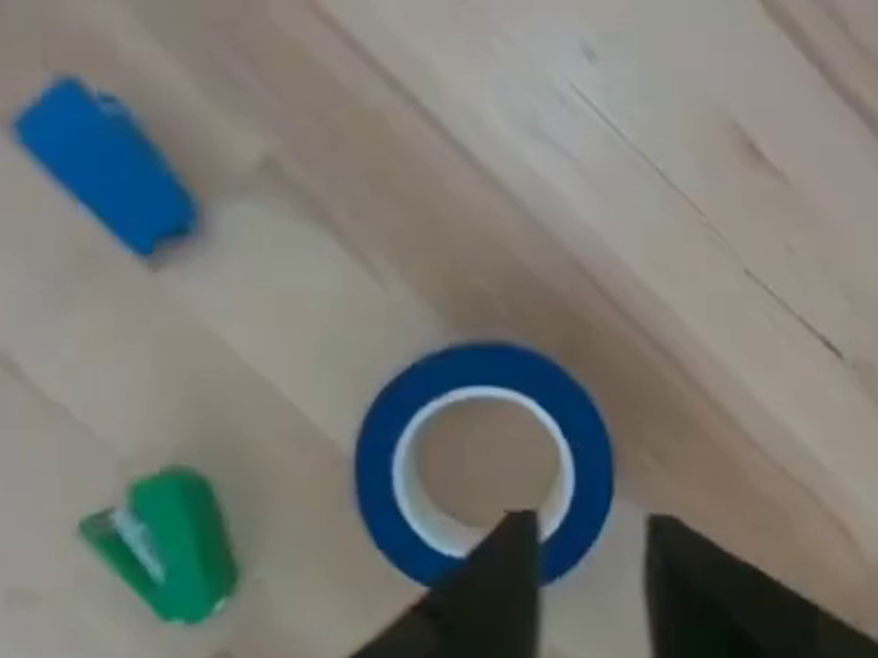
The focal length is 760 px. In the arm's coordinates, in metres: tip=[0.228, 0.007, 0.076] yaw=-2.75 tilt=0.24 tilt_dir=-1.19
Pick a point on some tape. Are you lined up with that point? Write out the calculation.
Tape: pixel (481, 370)
Going straight down, the gripper lands at: (569, 455)
Offset right in the picture ≈ -0.021 m
Offset up in the picture ≈ 0.020 m
Picture right, in the arm's axes = (cos(yaw), sin(yaw)) = (cos(-2.75), sin(-2.75)) = (-0.924, -0.382)
Picture up, in the arm's axes = (-sin(yaw), cos(yaw)) = (0.382, -0.924)
Move = offset right * picture right + offset up * picture up = -0.021 * (-0.924, -0.382) + 0.020 * (0.382, -0.924) = (0.027, -0.010) m
Target = tip + move = (0.228, 0.007) + (0.027, -0.010) = (0.255, -0.003) m
Length of the move = sqrt(0.027^2 + (-0.010)^2) = 0.029 m
Lined up (within 0.02 m)? 0.029 >= 0.02, so no
